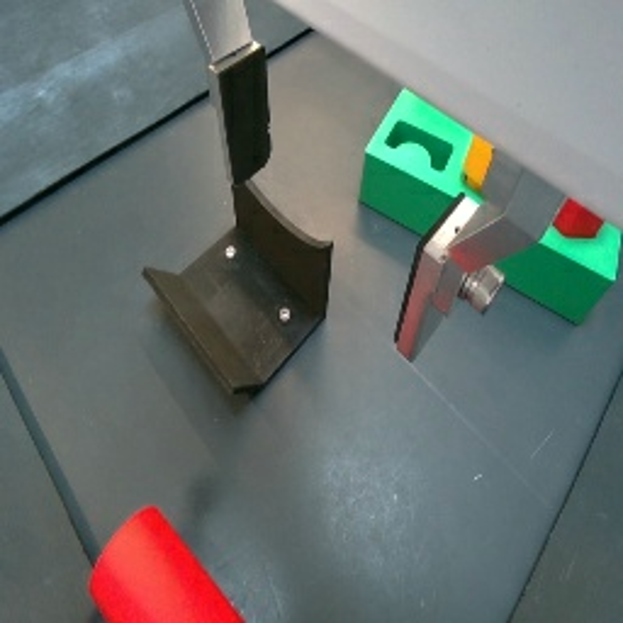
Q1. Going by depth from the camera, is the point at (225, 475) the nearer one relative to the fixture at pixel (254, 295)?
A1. yes

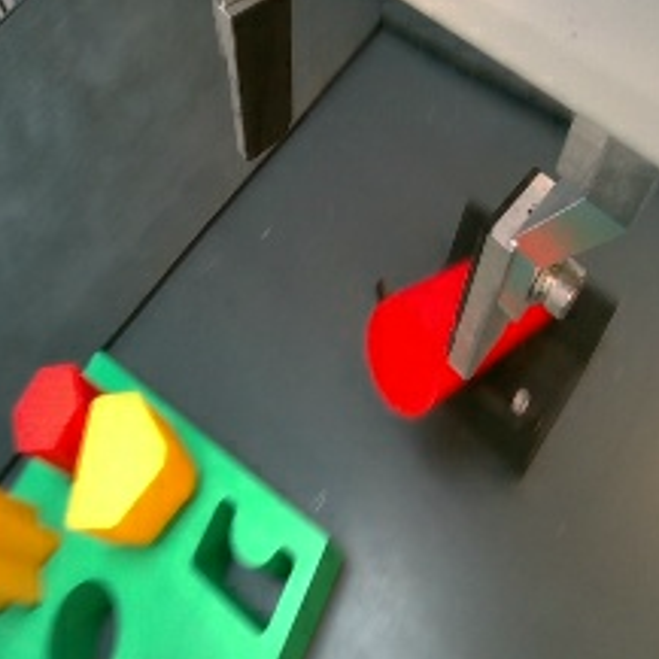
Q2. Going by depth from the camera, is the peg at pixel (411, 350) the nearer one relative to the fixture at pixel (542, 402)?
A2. yes

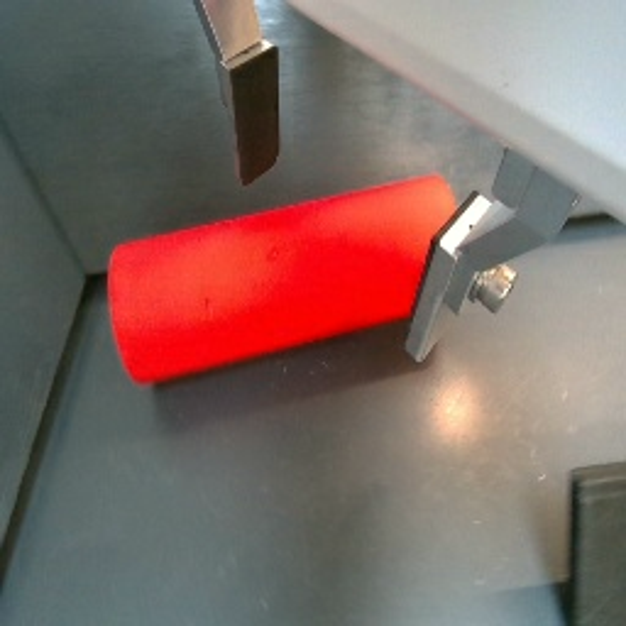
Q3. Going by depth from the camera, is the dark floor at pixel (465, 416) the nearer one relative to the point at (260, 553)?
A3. no

